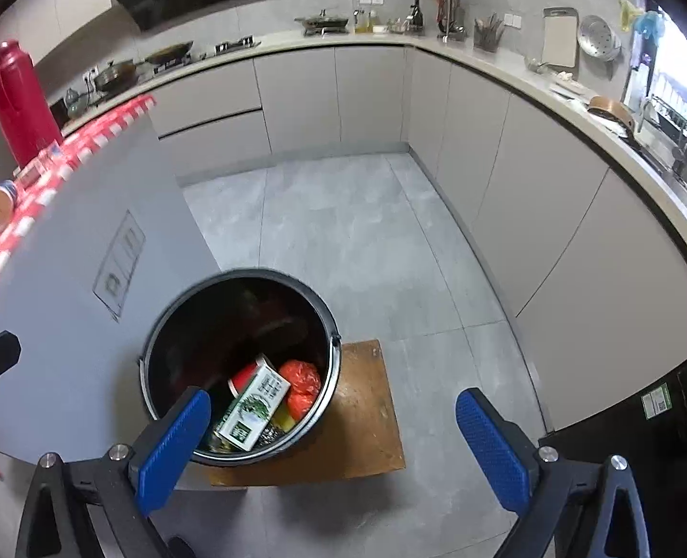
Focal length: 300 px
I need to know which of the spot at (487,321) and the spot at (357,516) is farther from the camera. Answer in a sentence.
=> Between the spot at (487,321) and the spot at (357,516), the greater distance from the camera belongs to the spot at (487,321).
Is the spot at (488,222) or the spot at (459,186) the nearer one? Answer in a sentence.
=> From the camera's viewpoint, the closer of the spot at (488,222) and the spot at (459,186) is the spot at (488,222).
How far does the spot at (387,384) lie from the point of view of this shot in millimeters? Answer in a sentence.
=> The camera sees the spot at (387,384) at a depth of 505 mm.
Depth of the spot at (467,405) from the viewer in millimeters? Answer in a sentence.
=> From the look of it, the spot at (467,405) is 95 mm from the camera.
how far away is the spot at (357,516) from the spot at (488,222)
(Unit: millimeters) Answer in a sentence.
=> The real-world distance between the spot at (488,222) and the spot at (357,516) is approximately 1142 mm.
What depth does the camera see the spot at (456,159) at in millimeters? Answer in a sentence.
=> In camera coordinates, the spot at (456,159) has a depth of 1192 mm.
